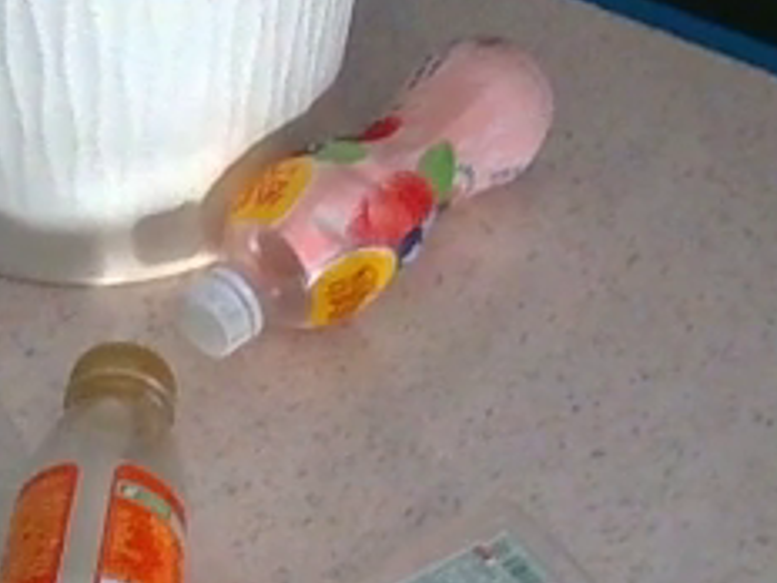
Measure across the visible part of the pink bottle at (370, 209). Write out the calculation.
Real size ≈ 5.8 cm
Endpoints: (317, 147), (411, 257)
Size in the image = √((411 − 317)² + (257 − 147)²) = 145 px
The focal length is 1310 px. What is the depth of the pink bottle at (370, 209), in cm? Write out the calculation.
Distance = focal length × real size ÷ size in the image = 1310 × 5.8 ÷ 145 = 52.4 cm
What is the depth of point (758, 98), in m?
0.665
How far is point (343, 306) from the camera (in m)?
0.515
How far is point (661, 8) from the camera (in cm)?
73.5
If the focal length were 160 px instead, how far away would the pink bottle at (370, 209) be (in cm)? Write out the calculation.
Distance = focal length × real size ÷ size in the image = 160 × 5.8 ÷ 145 = 6.4 cm
